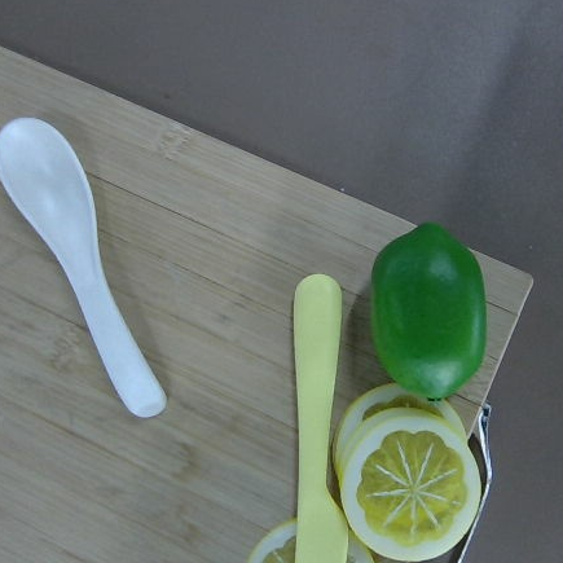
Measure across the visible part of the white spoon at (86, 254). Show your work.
Actual size ≈ 14.7 cm
Endpoints: (12, 120), (166, 400)
Size in pixels = √((166 − 12)² + (400 − 120)²) = 320 px
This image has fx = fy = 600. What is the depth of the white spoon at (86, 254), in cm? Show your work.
Depth = focal length × actual size ÷ size in pixels = 600 × 14.7 ÷ 320 = 27.6 cm
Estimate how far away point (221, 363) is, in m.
0.28
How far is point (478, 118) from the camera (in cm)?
30.8
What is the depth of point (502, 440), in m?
0.28
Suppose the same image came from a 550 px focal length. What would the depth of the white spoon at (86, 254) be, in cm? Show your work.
Depth = focal length × actual size ÷ size in pixels = 550 × 14.7 ÷ 320 = 25.3 cm
